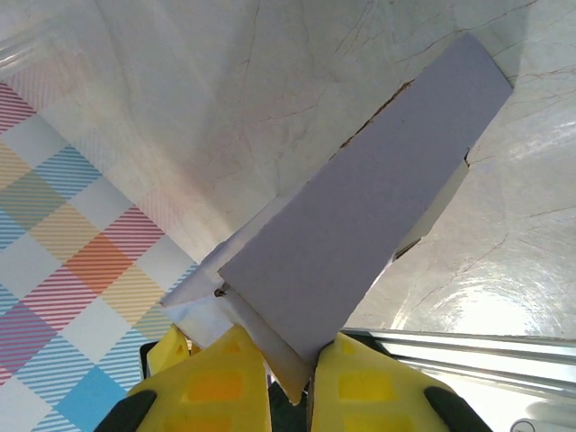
nearer the camera, the point at (427, 238) or the lavender panel @ (378, 208): the lavender panel @ (378, 208)
direct distance the lavender panel @ (378, 208)–the point at (77, 60): 39.9 centimetres
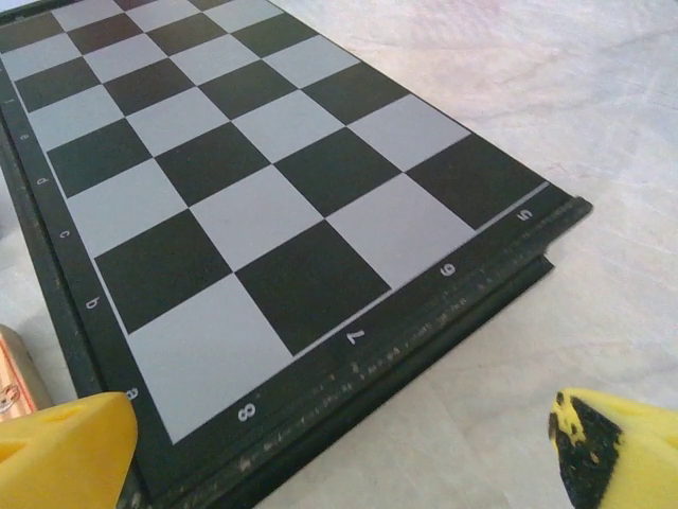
nearer the camera, the black-and-white checkerboard @ (245, 203) or the point at (621, 234): the black-and-white checkerboard @ (245, 203)
direct distance the black-and-white checkerboard @ (245, 203)–the point at (531, 99): 20.2 centimetres
